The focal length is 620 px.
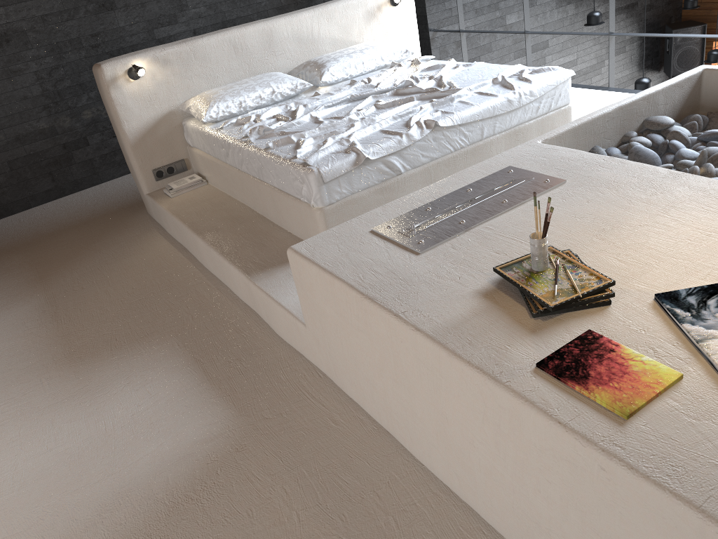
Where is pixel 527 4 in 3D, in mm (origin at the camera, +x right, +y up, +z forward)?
(1565, 2445, 5772)

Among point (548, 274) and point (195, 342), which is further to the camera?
point (195, 342)

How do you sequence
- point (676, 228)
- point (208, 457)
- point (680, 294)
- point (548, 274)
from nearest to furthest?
point (680, 294) → point (548, 274) → point (676, 228) → point (208, 457)

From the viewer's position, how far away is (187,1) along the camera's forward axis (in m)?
5.60

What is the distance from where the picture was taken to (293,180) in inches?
122

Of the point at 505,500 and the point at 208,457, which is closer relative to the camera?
the point at 505,500

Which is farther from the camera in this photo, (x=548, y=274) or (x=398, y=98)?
(x=398, y=98)

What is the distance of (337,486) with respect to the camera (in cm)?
203

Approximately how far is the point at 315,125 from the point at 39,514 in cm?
235

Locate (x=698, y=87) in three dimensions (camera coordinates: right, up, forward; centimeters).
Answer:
(182, 97, 333)

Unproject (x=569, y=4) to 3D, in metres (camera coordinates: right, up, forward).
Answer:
(2.67, 3.35, 7.91)

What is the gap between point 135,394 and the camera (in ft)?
8.85

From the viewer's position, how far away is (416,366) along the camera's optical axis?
5.84 feet

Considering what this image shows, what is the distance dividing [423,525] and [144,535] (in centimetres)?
90

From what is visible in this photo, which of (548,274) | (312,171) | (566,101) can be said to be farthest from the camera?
(566,101)

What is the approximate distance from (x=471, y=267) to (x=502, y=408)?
58 centimetres

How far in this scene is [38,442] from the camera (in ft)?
8.30

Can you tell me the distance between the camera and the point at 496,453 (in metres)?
1.58

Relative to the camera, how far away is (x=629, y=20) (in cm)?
861

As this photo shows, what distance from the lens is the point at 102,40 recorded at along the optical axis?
531 cm

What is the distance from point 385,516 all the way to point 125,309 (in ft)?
6.88

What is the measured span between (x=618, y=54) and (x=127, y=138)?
7160 millimetres

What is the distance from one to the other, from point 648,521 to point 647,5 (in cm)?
928
